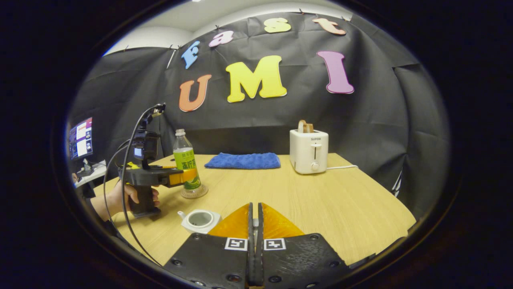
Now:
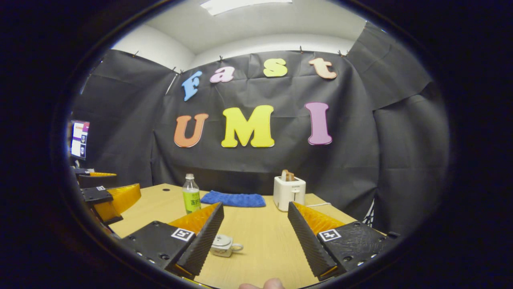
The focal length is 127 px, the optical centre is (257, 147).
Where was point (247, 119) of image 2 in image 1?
[252, 70]
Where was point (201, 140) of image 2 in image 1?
[206, 100]
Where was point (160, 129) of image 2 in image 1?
[165, 101]
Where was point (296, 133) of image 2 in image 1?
[311, 81]
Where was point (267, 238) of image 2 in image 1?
[276, 209]
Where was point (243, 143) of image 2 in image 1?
[251, 95]
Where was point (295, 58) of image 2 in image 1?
[297, 17]
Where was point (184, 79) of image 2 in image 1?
[182, 51]
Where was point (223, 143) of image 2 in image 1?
[230, 99]
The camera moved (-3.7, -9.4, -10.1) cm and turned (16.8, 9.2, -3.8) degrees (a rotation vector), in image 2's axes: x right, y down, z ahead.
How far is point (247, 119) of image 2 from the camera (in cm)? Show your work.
In image 1: (252, 70)
Lens distortion: too large to triangulate
Depth ~ 83.0 cm
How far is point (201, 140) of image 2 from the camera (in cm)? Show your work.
In image 1: (206, 100)
Lens distortion: too large to triangulate
Depth ~ 85.2 cm
